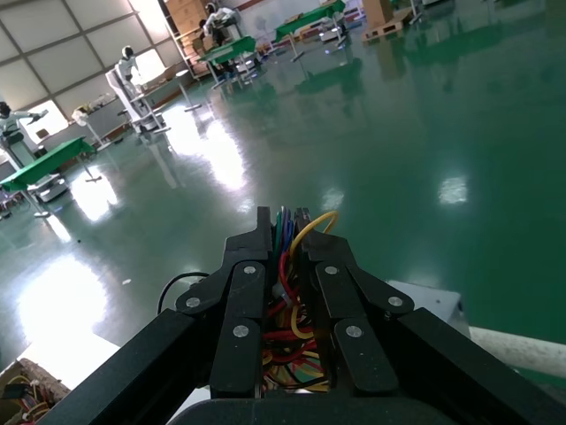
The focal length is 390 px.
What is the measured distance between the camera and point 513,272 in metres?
1.690

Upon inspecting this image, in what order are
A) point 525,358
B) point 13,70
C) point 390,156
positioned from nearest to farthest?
point 525,358 < point 390,156 < point 13,70

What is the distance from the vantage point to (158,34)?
854.4 cm

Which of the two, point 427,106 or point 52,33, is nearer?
point 427,106

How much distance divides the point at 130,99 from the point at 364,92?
180.55 inches

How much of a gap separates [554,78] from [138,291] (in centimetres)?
340.8

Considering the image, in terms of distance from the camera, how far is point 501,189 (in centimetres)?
215.8

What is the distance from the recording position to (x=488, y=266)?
1759mm

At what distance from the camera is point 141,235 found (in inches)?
130.05

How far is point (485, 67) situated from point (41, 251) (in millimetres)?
4749

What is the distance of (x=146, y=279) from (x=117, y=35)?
23.686ft

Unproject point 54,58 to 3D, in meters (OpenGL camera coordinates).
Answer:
(-4.373, 2.938, -7.064)

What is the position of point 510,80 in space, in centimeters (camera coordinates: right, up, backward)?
(183.0, 106.6, -323.0)

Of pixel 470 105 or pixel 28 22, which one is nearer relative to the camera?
pixel 470 105

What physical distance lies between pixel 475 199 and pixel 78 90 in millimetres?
7721

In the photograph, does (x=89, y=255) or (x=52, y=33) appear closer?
(x=89, y=255)

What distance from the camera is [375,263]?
2024 mm

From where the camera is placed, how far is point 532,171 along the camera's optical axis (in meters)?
2.195

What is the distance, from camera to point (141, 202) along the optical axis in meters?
4.002

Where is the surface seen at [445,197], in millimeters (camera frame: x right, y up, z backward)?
(923, 83, -2268)

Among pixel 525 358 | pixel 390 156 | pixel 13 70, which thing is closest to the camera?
pixel 525 358

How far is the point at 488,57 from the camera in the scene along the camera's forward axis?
3.815 metres

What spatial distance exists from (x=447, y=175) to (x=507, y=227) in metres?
0.604
